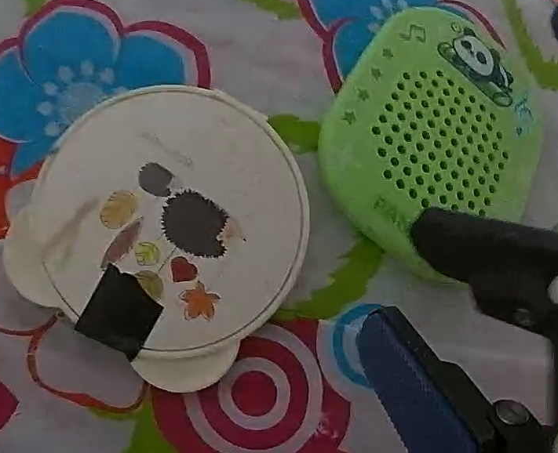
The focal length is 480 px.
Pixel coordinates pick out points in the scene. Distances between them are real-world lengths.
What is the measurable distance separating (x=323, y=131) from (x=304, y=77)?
21 mm

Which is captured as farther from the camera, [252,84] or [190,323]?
[252,84]

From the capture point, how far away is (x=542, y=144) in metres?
0.162

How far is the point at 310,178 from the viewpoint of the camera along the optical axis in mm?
140

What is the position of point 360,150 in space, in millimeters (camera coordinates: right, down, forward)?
(24, -21, 136)

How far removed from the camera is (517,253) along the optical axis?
3.42 inches

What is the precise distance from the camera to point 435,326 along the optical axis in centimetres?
14.0

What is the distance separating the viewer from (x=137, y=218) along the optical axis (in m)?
0.119

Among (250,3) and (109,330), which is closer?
(109,330)

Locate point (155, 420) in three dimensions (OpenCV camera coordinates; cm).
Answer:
(-3.0, 5.3, 11.9)

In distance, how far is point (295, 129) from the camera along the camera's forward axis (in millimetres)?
141

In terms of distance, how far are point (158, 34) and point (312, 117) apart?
5.5 centimetres

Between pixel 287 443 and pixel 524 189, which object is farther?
pixel 524 189

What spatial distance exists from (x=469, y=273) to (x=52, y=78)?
12.6cm

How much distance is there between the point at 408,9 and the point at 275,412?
142 millimetres

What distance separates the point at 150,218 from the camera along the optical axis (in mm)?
120

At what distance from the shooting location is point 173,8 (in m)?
0.141

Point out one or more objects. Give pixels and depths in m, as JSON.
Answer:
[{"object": "green perforated panda case", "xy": [428, 153], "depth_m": 0.141}, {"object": "cream round disc", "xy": [171, 222], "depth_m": 0.121}]
